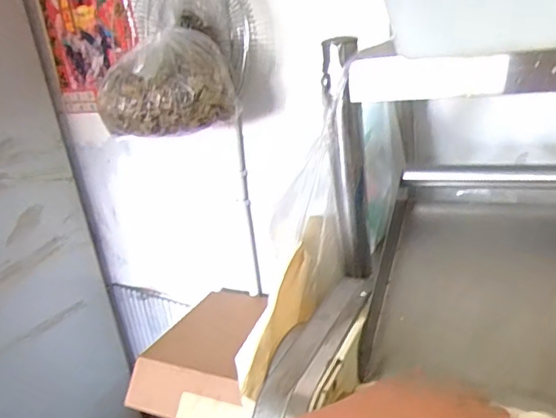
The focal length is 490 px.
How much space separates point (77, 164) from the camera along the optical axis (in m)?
1.204

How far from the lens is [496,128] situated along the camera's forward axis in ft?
2.359

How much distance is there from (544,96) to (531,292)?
0.362 metres

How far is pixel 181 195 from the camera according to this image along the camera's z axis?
48.06 inches

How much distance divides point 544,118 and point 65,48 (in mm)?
996

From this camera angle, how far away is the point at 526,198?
50.5 cm

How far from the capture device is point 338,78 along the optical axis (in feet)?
1.696

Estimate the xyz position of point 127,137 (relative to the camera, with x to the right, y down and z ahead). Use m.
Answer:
(-0.287, -0.135, 0.925)

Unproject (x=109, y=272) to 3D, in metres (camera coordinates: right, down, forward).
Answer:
(-0.442, 0.165, 1.276)

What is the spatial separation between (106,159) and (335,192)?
29.44 inches

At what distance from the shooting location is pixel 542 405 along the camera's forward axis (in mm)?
386

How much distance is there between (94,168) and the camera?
3.984 feet

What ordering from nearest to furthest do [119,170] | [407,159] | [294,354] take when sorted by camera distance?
[294,354] → [407,159] → [119,170]

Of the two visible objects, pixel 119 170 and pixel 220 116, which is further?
pixel 119 170

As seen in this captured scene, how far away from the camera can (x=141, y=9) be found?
3.143 ft

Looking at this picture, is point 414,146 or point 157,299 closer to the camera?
point 414,146

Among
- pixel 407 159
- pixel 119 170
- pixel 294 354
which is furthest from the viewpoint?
pixel 119 170

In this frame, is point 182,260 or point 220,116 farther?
point 182,260

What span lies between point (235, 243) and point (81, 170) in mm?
437

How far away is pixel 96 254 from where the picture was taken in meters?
1.307

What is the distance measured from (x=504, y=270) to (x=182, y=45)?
1.912ft

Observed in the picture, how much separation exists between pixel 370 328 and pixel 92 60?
926 mm

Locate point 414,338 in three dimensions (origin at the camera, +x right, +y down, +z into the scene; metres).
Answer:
(0.129, 0.122, 0.461)
